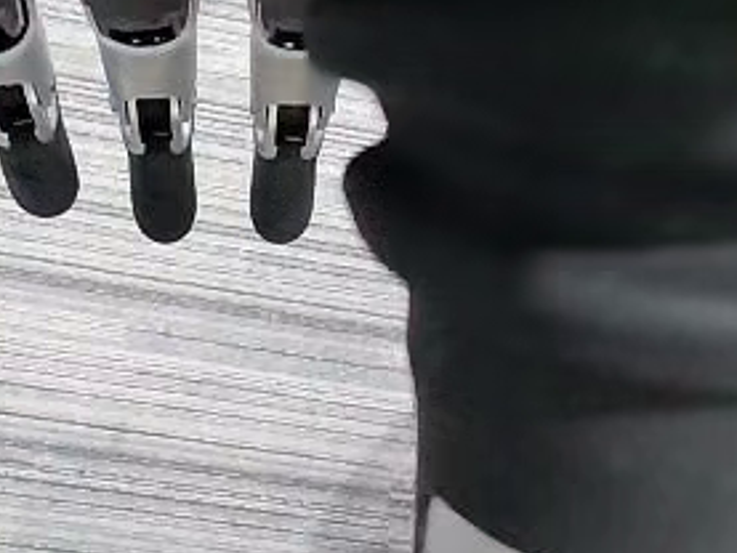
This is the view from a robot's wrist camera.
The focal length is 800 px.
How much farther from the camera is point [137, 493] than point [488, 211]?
51.0 cm.
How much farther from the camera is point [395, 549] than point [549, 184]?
55.0 cm.
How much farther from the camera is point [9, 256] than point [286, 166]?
43.9 cm.
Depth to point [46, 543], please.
54.3 cm.
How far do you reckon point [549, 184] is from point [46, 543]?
57.5 cm.
